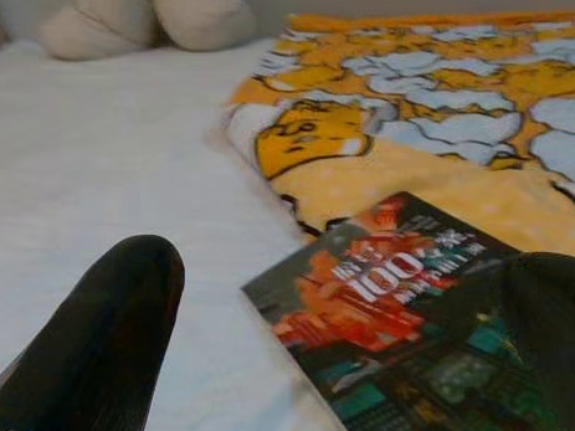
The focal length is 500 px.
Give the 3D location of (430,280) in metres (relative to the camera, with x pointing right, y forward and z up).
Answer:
(0.081, 0.283, -0.037)

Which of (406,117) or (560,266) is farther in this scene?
(406,117)

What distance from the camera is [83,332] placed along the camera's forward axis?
0.067 meters

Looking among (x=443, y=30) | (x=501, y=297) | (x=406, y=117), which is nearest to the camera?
(x=501, y=297)

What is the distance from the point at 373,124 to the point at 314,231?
23.8 cm

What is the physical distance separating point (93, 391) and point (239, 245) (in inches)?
12.95

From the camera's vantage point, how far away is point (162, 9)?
1061mm

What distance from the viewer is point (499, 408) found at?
0.210 metres

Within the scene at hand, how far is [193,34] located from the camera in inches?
40.66

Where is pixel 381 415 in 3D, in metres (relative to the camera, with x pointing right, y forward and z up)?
(0.043, 0.223, -0.090)

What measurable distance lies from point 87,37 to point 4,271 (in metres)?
0.821

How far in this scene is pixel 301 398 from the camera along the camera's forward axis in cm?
25.4

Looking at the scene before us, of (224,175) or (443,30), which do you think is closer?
(224,175)

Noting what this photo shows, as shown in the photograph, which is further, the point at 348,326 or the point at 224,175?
the point at 224,175

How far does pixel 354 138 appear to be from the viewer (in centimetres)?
47.1

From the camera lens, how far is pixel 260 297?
0.318m

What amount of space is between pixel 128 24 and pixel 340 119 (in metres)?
0.703

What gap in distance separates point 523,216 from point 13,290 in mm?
360

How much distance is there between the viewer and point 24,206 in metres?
0.487

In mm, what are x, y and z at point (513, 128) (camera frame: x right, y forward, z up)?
(245, 538, 94)

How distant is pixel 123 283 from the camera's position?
0.078m

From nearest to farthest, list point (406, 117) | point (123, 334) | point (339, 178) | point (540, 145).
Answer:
1. point (123, 334)
2. point (339, 178)
3. point (540, 145)
4. point (406, 117)

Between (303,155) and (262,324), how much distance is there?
186 mm
